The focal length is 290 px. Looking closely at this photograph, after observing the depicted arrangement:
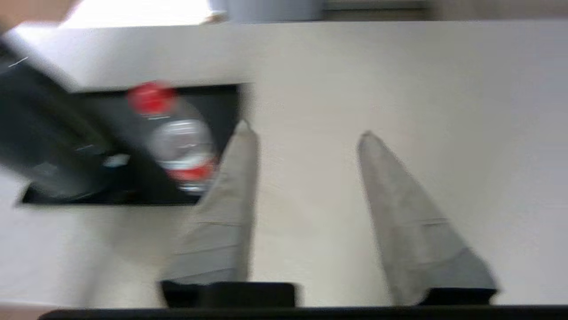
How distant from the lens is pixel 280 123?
0.513m

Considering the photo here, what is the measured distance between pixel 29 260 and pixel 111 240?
12.0cm

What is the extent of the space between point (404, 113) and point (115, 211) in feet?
1.689

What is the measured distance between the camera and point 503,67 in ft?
1.798

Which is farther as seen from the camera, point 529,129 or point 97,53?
point 97,53

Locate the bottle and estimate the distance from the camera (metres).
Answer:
(177, 142), 0.355 metres

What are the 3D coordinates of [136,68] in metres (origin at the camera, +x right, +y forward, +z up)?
(-0.316, 0.597, 0.193)

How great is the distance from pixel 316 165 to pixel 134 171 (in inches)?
11.96

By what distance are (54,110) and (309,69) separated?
41.9 cm

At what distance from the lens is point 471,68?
550 millimetres

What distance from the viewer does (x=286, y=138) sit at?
1.630 ft

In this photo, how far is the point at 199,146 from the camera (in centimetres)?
38.4

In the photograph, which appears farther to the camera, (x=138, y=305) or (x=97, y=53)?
(x=97, y=53)

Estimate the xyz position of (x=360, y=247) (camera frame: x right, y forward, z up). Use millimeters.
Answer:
(105, 401, -122)

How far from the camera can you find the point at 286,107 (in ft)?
1.737

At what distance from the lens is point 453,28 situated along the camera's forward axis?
609mm

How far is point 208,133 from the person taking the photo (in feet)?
1.645
